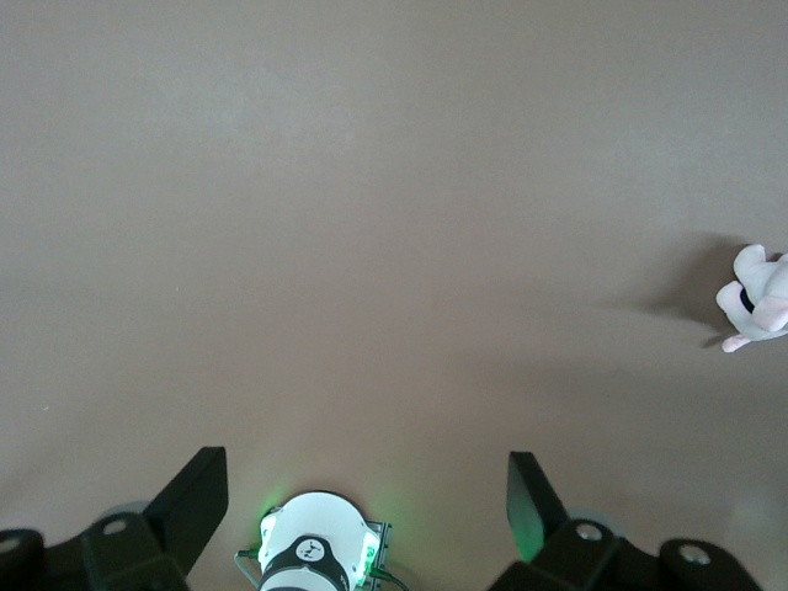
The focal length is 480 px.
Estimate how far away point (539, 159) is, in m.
0.587
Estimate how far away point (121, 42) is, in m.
0.578
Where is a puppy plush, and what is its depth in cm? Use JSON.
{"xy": [754, 301], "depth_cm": 57.2}
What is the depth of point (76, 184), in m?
0.619
